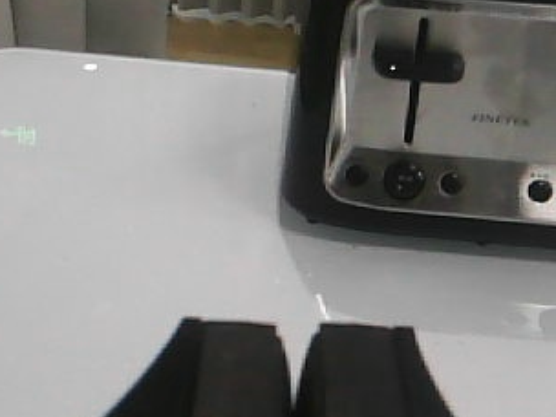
Estimate the distance between the camera and the spot at pixel (101, 328).
a: 47.1 centimetres
b: 33.0 centimetres

a

I'm checking: the spot at pixel (42, 235) further than 84 centimetres from the camera?
a: Yes
b: No

b

What's the camera depth reading for the spot at pixel (428, 150)?
a: 55.7 centimetres
b: 85.2 centimetres

a

What depth would a depth sensor at the camera report for the spot at pixel (324, 105)?
a: 147.4 centimetres
b: 89.7 centimetres
c: 54.6 centimetres

c

From where the camera is, is the spot at pixel (22, 172) the more distant one compared to the spot at pixel (72, 59)?
a: Yes
b: No

b

please estimate depth for the spot at pixel (200, 167)
a: 67.5 centimetres
b: 30.8 centimetres

a

Find the distance between the spot at pixel (428, 150) and the spot at pixel (101, 328).
a: 10.8 centimetres
b: 47.9 centimetres
c: 22.7 centimetres
d: 5.1 centimetres

c

